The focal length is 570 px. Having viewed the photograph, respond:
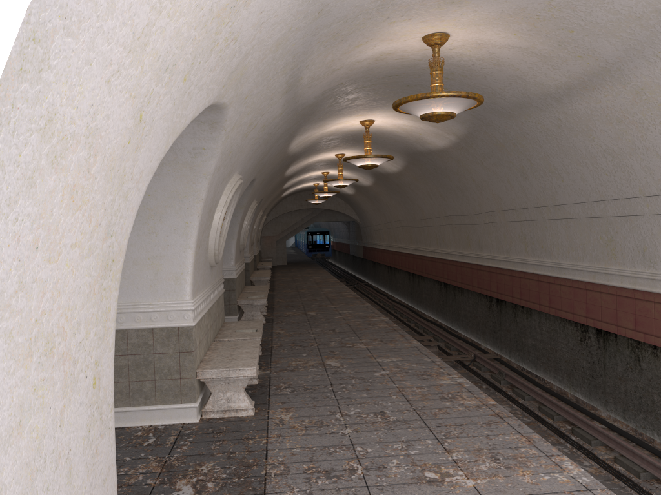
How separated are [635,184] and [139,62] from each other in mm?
6664

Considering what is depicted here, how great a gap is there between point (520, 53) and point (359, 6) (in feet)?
8.67

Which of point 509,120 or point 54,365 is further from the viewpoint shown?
point 509,120

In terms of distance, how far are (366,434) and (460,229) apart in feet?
32.6

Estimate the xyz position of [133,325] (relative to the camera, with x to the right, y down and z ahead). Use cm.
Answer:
(-195, 77, 567)

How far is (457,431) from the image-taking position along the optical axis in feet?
17.2

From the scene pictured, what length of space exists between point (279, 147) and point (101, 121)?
777 cm

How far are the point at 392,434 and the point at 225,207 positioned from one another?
3271 millimetres

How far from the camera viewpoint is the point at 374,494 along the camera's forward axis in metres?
4.06

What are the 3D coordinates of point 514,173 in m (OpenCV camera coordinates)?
(3.25, -1.32, 10.12)

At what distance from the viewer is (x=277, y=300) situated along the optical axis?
51.6 feet

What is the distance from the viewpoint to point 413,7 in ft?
17.6

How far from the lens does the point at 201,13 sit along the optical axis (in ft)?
8.57

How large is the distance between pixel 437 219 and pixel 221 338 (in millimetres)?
9969

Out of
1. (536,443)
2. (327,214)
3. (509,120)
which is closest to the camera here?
(536,443)

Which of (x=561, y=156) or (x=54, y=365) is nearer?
(x=54, y=365)

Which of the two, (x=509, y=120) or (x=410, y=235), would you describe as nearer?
(x=509, y=120)

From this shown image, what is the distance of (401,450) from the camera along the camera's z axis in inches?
191

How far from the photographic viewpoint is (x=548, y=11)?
17.9 ft

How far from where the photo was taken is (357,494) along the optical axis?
13.3 feet

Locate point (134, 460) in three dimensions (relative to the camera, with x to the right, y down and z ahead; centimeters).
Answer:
(-165, 180, 482)

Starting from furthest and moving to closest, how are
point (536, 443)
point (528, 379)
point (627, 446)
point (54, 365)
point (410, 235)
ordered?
point (410, 235) → point (528, 379) → point (627, 446) → point (536, 443) → point (54, 365)

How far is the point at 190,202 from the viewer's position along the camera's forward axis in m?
5.51
